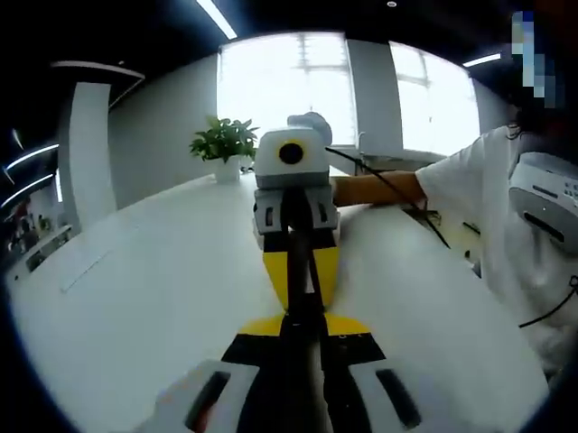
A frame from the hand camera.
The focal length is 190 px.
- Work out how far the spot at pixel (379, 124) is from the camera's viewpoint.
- about 195.5 centimeters
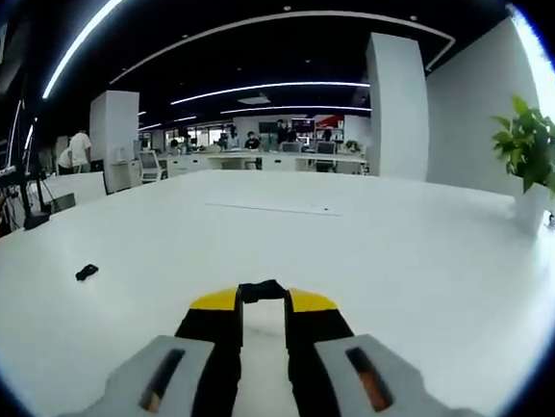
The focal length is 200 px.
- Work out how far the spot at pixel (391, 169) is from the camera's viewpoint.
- about 238.4 centimeters
